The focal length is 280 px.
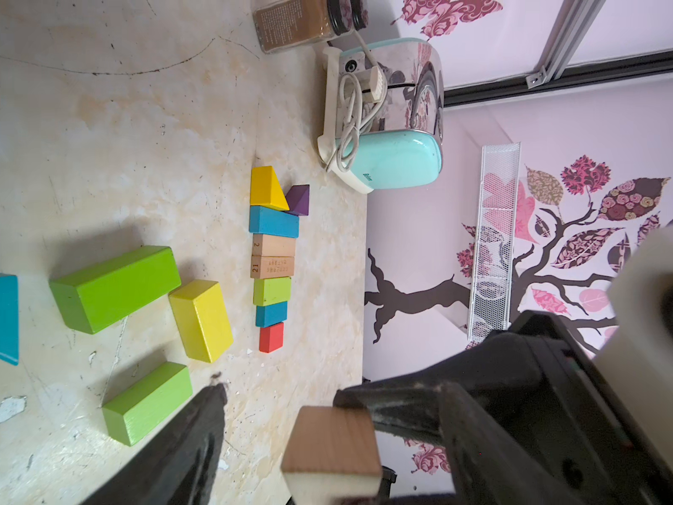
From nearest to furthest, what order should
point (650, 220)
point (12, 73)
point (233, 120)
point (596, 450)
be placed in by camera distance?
point (596, 450), point (12, 73), point (233, 120), point (650, 220)

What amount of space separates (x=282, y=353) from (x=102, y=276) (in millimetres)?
275

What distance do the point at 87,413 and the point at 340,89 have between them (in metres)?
0.444

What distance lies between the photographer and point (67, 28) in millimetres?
159

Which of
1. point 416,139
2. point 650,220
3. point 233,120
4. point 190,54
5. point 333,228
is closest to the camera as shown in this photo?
point 190,54

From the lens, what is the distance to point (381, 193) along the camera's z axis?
2.718 feet

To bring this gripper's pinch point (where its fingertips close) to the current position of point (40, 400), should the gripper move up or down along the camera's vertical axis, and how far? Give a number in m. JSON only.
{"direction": "down", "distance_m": 0.033}

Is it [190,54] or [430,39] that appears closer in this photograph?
[190,54]

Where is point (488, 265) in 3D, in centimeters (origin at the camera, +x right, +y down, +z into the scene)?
(37.4, 2.9, 71.5)

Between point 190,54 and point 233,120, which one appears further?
point 233,120

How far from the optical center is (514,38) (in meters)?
0.575

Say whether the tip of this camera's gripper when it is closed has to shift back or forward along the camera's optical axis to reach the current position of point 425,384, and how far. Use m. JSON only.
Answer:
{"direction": "forward", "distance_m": 0.020}

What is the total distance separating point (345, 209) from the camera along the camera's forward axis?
0.618m

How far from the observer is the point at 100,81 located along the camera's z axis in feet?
0.582

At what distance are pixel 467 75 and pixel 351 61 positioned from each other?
1.298ft

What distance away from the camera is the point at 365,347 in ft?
2.790

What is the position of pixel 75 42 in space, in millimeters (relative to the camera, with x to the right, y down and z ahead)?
(-162, -121, 163)

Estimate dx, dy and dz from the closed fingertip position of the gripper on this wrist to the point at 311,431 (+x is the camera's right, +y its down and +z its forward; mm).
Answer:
(-5, 11, 2)

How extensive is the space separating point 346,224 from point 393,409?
52.2 cm

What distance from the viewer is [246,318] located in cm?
32.5

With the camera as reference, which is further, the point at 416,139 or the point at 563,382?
the point at 416,139

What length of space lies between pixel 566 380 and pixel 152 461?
0.142 m

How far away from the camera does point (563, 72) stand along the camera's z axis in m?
0.649

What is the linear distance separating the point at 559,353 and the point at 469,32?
0.656 meters

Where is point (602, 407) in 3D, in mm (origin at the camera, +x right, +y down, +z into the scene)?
(98, 54, 109)

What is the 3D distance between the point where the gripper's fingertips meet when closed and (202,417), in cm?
3.9

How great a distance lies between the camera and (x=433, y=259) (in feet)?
2.551
